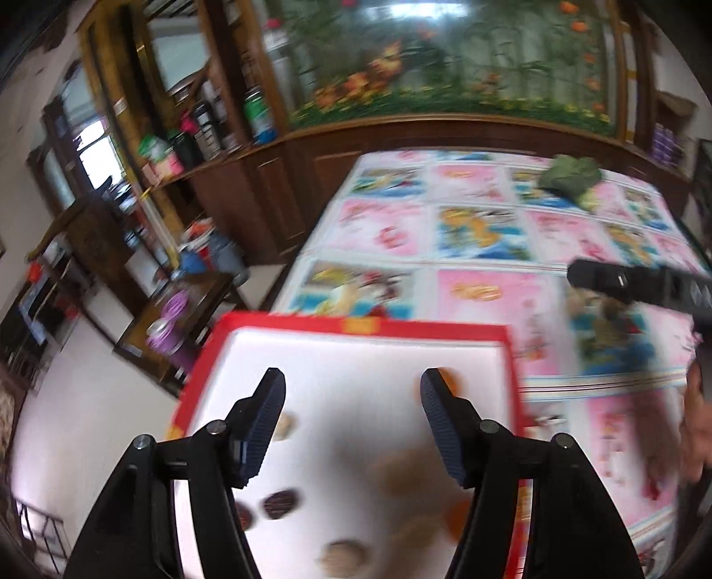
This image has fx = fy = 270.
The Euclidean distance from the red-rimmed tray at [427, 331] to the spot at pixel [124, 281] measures 102 centimetres.
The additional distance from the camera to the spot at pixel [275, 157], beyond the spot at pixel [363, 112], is 17 centimetres.
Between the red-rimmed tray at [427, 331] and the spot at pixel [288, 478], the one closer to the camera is the spot at pixel [288, 478].
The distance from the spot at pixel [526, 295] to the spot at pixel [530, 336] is 5 centimetres.
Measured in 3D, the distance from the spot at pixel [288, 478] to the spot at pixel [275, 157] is 142 centimetres.
